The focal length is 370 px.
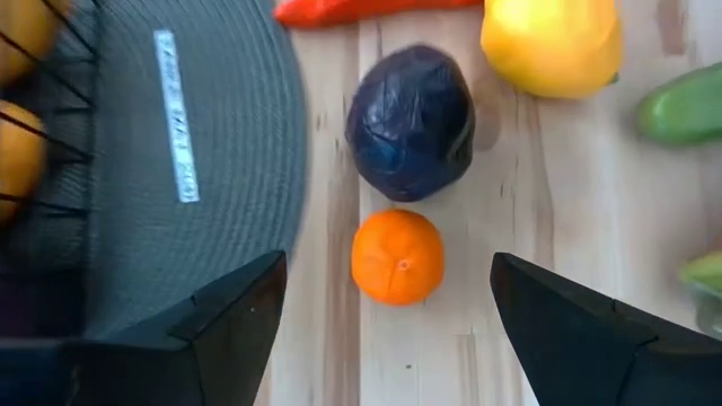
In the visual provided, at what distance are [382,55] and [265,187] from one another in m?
0.094

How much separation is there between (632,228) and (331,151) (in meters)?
0.158

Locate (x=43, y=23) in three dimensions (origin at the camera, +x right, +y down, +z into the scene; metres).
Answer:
(-0.166, -0.095, 0.188)

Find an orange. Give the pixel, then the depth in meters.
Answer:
[396,256], 0.154 meters

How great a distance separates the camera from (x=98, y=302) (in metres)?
0.183

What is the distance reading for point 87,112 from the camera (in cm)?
19.5

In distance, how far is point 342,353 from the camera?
178 millimetres

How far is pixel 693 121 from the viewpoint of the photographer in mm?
165

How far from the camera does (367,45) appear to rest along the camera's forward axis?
0.647ft

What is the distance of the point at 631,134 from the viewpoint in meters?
0.188

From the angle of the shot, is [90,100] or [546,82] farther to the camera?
[90,100]

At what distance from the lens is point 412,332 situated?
0.179 metres

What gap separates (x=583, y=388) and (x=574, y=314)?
0.014 m

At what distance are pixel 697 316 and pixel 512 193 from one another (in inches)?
4.08

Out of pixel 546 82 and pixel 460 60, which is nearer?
pixel 546 82

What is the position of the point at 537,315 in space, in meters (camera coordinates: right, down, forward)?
(0.040, 0.025, 0.084)

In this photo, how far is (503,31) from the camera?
6.50 inches
